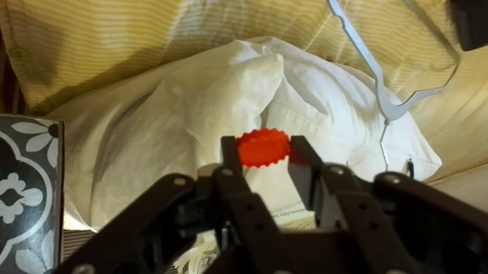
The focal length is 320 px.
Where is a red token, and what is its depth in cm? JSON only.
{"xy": [263, 144], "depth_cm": 16.5}
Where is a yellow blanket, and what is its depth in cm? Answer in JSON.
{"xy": [105, 16], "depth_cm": 30.5}
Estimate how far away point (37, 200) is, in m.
0.227
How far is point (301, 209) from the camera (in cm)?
38.8
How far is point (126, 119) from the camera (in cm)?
34.5
